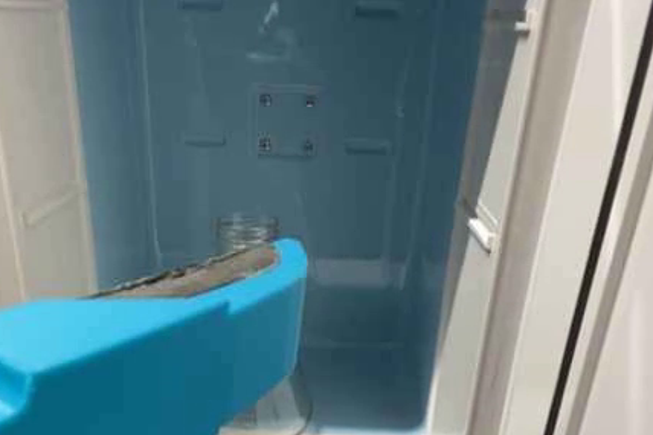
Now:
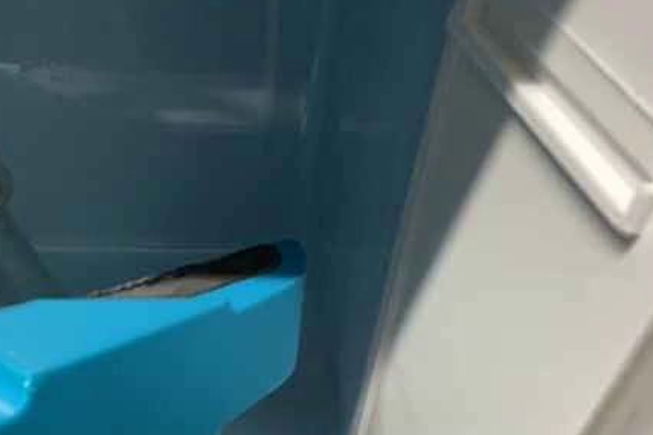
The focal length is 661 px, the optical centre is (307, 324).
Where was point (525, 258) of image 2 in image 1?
[474, 285]
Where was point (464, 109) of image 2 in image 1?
[460, 238]
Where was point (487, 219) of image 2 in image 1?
[466, 276]
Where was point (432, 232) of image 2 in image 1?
[453, 291]
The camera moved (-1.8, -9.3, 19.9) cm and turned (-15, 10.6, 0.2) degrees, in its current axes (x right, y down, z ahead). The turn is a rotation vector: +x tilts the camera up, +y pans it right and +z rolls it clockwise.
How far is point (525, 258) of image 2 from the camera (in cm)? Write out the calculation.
Match in image 1: (474, 285)
Lens distortion: small
Without the rotation = (474, 285) rotated by (15, -10.6, -0.2) degrees = (352, 107)
Parallax in x = 352 - 525 = -173 px
Pixels from centre = 352 - 307 = 45 px
Depth = (focal length * move right - pixels from centre * move ahead) / parallax = (661 * (-1.8) - 45 * 19.9) / (-173) = (-1189.8 - 895.5) / (-173) = -2085.3 / (-173) = 12.1 cm
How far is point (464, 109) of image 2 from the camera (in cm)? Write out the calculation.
Match in image 1: (460, 238)
Lens distortion: small
Without the rotation = (460, 238) rotated by (15, -10.6, -0.2) degrees = (340, 55)
Parallax in x = 340 - 464 = -124 px
Pixels from centre = 340 - 307 = 33 px
Depth = (focal length * move right - pixels from centre * move ahead) / parallax = (661 * (-1.8) - 33 * 19.9) / (-124) = (-1189.8 - 656.7) / (-124) = -1846.5 / (-124) = 14.9 cm
